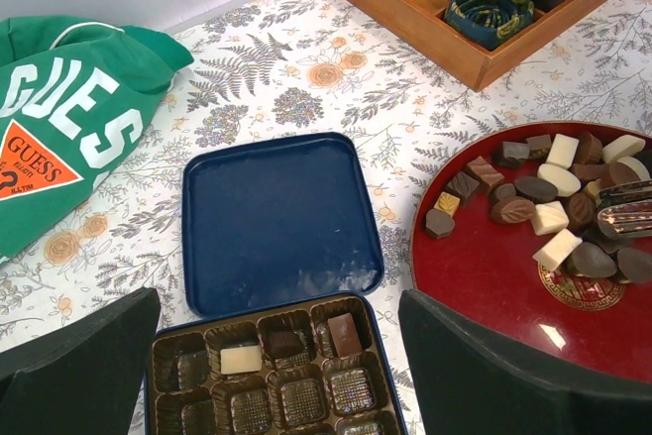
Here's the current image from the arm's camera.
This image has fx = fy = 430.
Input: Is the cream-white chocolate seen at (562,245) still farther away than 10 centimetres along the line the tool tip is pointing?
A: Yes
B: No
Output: A: Yes
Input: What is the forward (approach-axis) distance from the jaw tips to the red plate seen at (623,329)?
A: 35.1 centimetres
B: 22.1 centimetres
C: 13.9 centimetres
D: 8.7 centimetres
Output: D: 8.7 centimetres
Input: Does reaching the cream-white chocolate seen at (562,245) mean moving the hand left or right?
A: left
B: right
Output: B: right
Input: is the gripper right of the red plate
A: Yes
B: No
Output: B: No
